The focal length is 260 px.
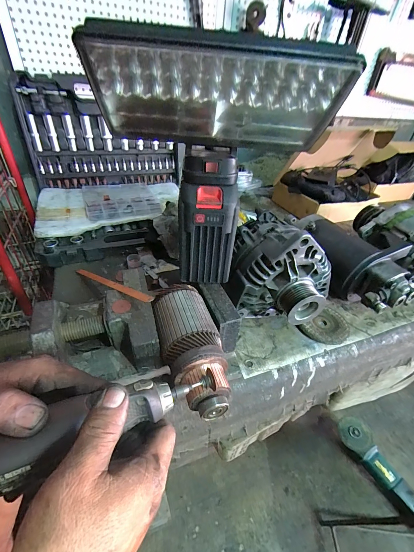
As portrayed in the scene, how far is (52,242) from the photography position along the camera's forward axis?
1.759 feet

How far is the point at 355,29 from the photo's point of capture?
728mm

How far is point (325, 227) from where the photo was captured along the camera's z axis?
0.556 meters

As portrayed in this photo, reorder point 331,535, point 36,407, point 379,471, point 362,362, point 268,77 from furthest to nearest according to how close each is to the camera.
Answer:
1. point 379,471
2. point 331,535
3. point 362,362
4. point 268,77
5. point 36,407

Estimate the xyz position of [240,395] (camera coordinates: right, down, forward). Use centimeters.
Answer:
(4.9, 17.4, 38.1)

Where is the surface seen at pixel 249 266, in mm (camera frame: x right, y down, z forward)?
(67, -14, 411)

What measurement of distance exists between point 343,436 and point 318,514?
0.694 ft

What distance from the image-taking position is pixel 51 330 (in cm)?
30.2

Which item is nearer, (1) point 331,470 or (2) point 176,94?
(2) point 176,94

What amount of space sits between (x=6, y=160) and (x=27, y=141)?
0.085m

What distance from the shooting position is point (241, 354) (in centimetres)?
41.3

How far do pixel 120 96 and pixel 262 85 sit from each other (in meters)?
0.127

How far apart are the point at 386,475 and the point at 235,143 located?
96.4cm

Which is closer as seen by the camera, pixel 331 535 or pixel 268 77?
pixel 268 77

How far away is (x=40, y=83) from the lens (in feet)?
1.922

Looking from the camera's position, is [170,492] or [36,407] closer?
[36,407]

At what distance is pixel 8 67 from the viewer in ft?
1.915

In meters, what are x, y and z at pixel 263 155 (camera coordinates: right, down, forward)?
(0.209, -0.447, 0.974)

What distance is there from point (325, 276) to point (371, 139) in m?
0.691

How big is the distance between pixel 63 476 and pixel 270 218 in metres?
0.433

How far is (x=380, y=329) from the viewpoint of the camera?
486 mm

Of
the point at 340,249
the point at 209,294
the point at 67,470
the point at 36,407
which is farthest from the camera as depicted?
the point at 340,249

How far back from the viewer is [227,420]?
39.9 cm
